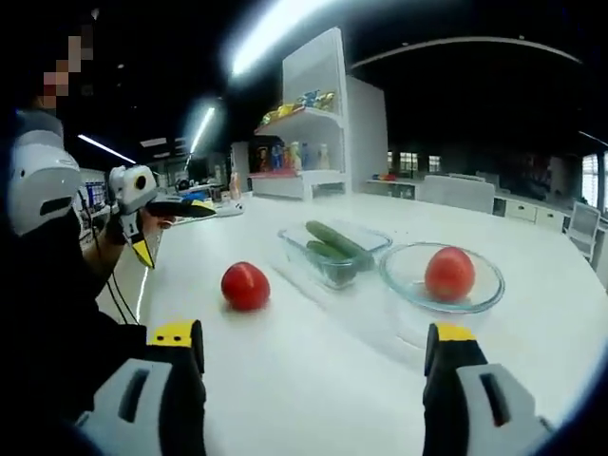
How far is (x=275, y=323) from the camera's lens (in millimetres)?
226

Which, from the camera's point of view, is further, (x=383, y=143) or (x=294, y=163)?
(x=383, y=143)

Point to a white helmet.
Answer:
(38,180)

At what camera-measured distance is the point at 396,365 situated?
15.1 centimetres

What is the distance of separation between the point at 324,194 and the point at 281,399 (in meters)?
1.294

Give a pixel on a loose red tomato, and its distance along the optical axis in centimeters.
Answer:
[245,285], 23.2 centimeters

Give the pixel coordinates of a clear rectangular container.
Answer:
(294, 249)

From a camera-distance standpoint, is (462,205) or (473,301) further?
(462,205)

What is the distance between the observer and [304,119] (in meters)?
1.111

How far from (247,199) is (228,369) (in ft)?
4.121

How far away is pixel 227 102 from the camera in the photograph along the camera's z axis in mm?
3680

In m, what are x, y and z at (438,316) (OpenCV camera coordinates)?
(0.161, 0.114, 0.206)

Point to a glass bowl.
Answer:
(480, 294)

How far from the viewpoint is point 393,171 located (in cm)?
369.6

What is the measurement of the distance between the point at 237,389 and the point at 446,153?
3.838m

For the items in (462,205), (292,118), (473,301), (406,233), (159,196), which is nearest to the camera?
(473,301)

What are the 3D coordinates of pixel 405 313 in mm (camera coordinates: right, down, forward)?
(118, 109, 225)

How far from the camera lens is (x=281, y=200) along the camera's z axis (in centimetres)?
117.1

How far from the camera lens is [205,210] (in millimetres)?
321

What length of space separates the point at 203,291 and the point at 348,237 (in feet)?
0.940

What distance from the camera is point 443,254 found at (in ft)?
0.740
